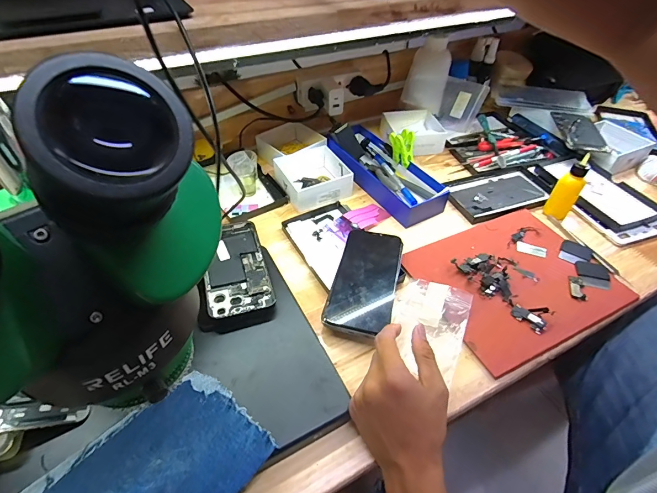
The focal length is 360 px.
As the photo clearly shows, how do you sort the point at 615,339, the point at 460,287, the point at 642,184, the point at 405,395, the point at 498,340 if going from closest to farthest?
the point at 405,395, the point at 498,340, the point at 460,287, the point at 615,339, the point at 642,184

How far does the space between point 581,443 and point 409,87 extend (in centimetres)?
66.4

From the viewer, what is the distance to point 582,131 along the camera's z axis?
2.072 feet

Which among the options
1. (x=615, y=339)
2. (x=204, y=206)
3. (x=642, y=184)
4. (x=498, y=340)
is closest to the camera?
(x=204, y=206)

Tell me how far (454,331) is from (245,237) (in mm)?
295

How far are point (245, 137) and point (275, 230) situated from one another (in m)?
0.261

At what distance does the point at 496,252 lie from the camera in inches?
19.93

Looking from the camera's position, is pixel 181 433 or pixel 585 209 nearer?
pixel 181 433

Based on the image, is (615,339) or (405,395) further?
(615,339)

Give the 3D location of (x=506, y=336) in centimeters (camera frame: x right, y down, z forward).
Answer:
(20.7, 10.5, 41.7)

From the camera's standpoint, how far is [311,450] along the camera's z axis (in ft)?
1.123

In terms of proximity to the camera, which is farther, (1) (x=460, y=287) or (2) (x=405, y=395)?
(1) (x=460, y=287)

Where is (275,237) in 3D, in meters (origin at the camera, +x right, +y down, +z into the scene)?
(-0.079, -0.014, 0.536)

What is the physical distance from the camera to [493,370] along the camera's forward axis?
39.5 centimetres

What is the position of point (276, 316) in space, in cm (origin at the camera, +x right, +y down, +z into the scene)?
(-6.0, 8.2, 41.7)

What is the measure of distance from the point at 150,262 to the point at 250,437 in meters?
0.251

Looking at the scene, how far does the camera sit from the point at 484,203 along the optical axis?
589 mm

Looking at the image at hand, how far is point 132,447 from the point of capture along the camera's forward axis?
320 millimetres

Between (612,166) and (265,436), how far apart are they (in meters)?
0.693

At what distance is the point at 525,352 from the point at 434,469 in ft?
0.596

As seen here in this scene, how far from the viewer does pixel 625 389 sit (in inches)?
19.49

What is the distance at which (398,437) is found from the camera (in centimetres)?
30.6

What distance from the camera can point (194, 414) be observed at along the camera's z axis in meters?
0.339
